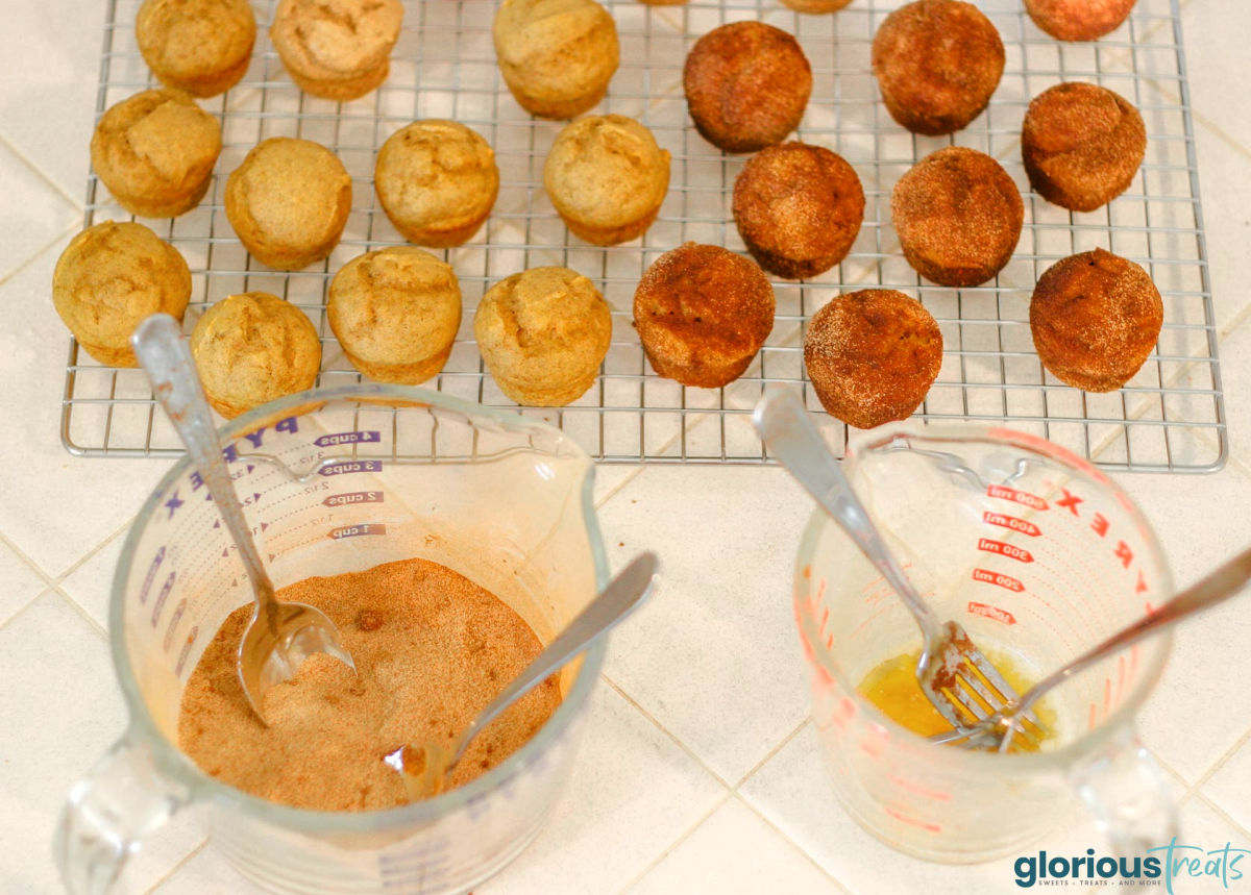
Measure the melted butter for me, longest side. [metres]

0.066 metres

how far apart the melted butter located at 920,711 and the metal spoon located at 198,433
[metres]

0.259 metres

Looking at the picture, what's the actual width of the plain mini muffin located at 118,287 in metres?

0.047 metres

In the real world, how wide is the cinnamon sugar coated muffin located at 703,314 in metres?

0.051 metres

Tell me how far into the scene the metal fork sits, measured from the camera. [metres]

0.664 metres

